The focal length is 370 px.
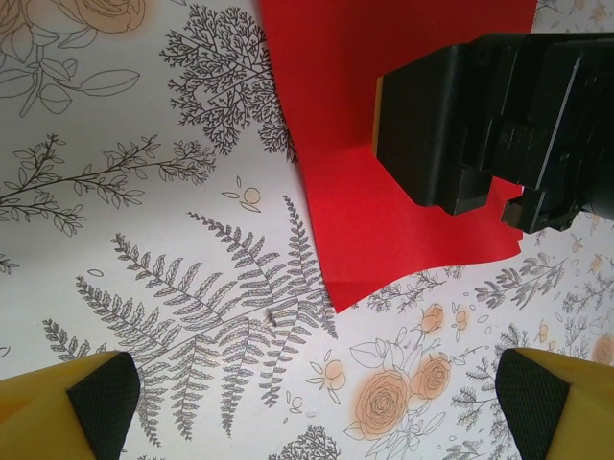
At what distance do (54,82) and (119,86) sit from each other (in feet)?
0.07

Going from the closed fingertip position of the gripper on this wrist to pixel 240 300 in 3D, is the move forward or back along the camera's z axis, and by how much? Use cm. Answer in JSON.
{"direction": "forward", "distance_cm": 7.3}

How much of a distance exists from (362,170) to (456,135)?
0.06 m

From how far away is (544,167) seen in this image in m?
0.11

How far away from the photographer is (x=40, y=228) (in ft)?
0.42

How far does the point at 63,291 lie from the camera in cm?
13.4

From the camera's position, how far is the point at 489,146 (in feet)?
0.42

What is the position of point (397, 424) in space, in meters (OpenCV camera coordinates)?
(0.052, 0.115, 0.220)

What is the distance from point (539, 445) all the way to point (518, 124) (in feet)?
0.30

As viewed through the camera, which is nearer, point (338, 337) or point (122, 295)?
point (122, 295)

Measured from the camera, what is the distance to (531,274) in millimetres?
274

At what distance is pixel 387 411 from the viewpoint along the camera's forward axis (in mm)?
216

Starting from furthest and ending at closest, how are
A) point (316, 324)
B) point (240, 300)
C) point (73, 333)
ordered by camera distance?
1. point (316, 324)
2. point (240, 300)
3. point (73, 333)

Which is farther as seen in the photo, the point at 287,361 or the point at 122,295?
the point at 287,361

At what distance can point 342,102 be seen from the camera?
0.603ft

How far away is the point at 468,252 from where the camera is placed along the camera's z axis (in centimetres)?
23.4

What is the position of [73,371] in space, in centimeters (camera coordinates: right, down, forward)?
(-5.0, 3.0, 7.9)

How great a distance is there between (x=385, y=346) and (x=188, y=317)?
0.367ft

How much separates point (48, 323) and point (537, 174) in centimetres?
17.3

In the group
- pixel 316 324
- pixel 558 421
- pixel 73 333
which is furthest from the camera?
pixel 316 324

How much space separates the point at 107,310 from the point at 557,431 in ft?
0.47

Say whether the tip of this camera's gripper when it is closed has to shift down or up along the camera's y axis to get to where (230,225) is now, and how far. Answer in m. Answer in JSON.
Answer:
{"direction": "up", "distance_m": 0.036}

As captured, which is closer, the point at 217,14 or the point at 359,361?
the point at 217,14

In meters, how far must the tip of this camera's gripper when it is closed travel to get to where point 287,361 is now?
0.09

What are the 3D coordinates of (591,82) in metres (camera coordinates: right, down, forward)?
(0.082, -0.043, 0.107)

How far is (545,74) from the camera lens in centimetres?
10.8

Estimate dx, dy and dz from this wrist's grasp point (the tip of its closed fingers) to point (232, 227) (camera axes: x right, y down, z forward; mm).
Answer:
(-35, -36, 69)
